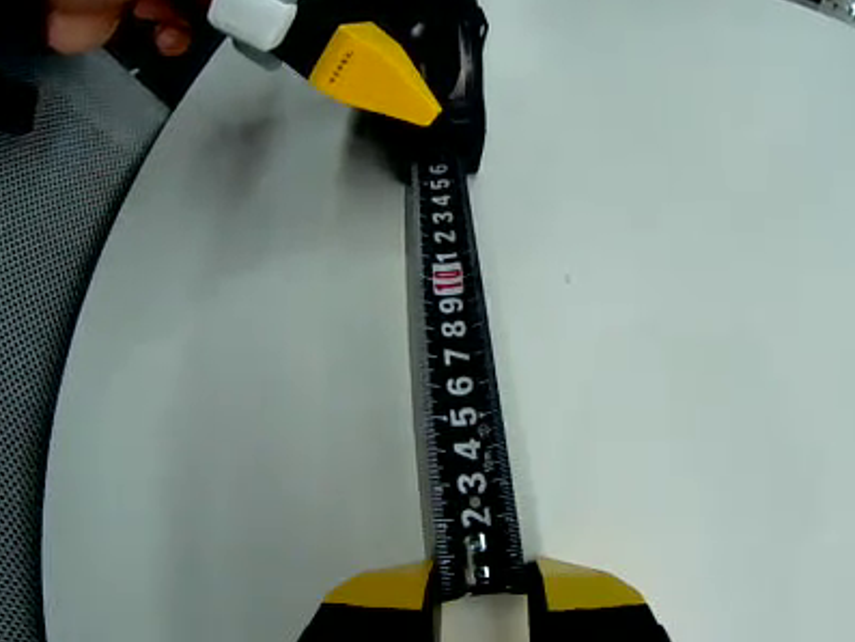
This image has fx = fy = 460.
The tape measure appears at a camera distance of 13 centimetres.
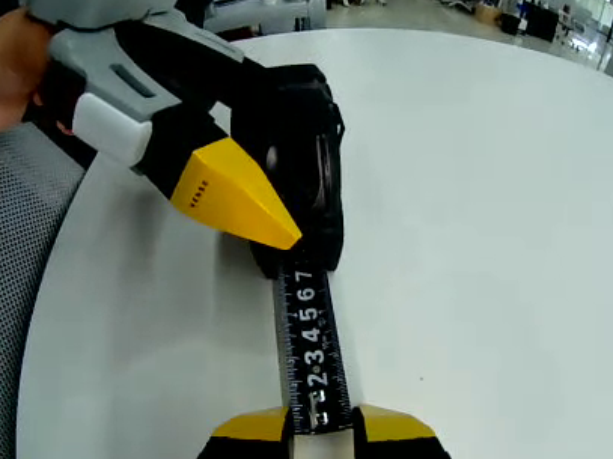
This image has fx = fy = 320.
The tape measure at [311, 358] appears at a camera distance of 12 centimetres.
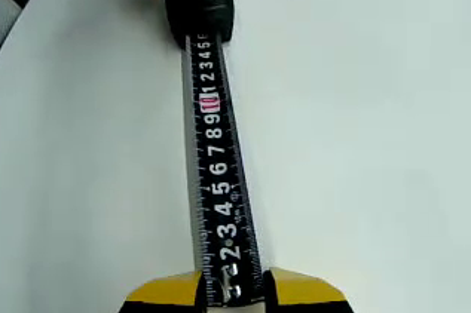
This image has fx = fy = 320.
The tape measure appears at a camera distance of 12 centimetres.
